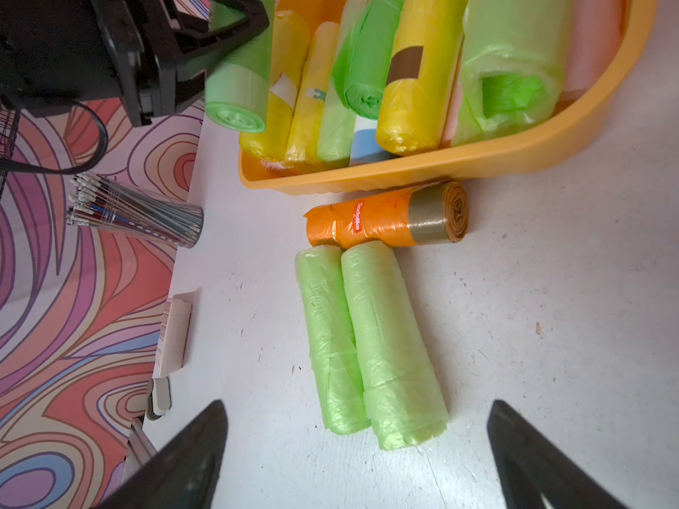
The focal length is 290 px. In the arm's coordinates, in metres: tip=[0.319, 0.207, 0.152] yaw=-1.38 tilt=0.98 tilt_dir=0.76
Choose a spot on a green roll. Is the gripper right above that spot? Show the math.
Green roll: pixel (405, 405)
Where the gripper would land: (484, 385)
Offset right in the image: about -0.039 m
Offset up in the image: about -0.012 m
Image right, in the arm's axes = (cos(yaw), sin(yaw)) = (cos(-1.38), sin(-1.38)) = (0.190, -0.982)
Image up, in the arm's axes = (-sin(yaw), cos(yaw)) = (0.982, 0.190)
Move = offset right * image right + offset up * image up = -0.039 * (0.190, -0.982) + (-0.012) * (0.982, 0.190) = (-0.019, 0.036) m
Goal = tip + move = (0.319, 0.207) + (-0.019, 0.036) = (0.300, 0.243) m
Distance to move = sqrt((-0.019)^2 + 0.036^2) = 0.041 m
Lined up (within 0.02 m)? 0.041 >= 0.02, so no
